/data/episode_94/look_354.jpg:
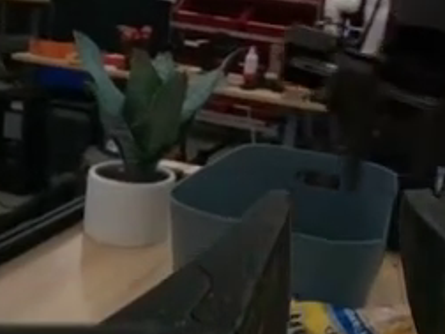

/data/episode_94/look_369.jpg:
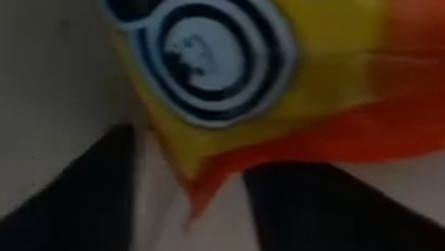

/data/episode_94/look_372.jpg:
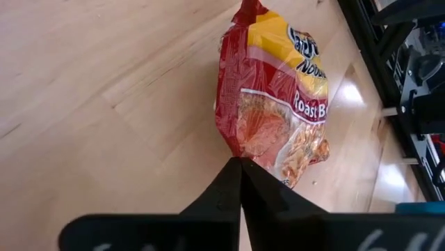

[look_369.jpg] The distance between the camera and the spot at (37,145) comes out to 0.092 m.
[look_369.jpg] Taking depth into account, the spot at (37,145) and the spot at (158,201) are 0.023 m apart.
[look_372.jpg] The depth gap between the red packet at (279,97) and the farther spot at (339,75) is 0.148 m.
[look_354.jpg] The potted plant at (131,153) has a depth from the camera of 0.680 m.
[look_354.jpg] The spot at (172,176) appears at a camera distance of 0.689 m.
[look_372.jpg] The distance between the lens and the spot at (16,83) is 0.090 m.
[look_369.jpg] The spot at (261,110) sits 0.080 m from the camera.
